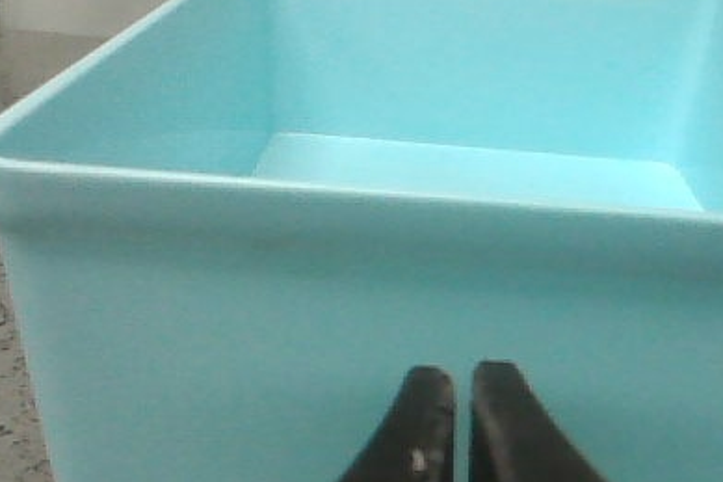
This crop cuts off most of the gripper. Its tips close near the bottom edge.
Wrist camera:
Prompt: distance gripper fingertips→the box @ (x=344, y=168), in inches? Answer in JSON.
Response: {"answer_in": 13.5}

